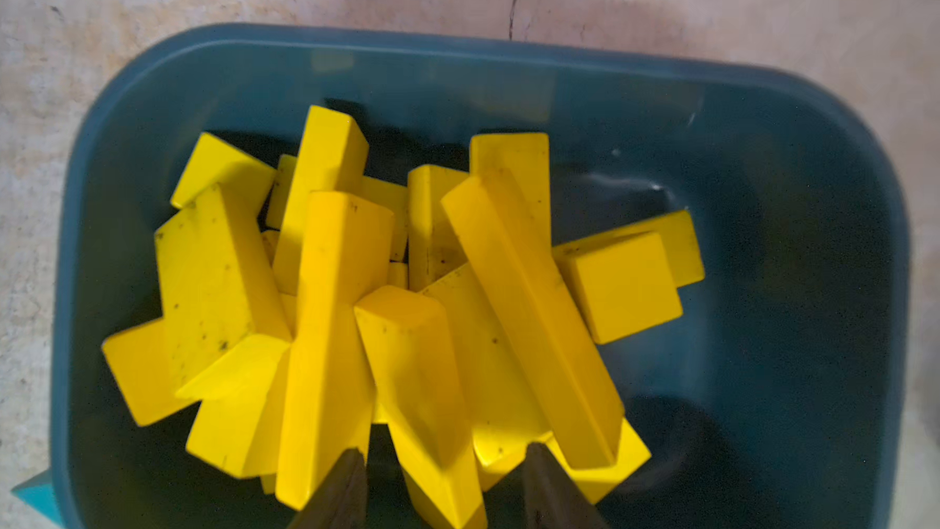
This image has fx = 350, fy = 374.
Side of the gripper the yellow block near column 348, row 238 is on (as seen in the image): left
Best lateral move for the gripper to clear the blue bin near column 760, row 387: left.
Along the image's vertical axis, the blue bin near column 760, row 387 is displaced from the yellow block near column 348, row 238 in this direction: down.
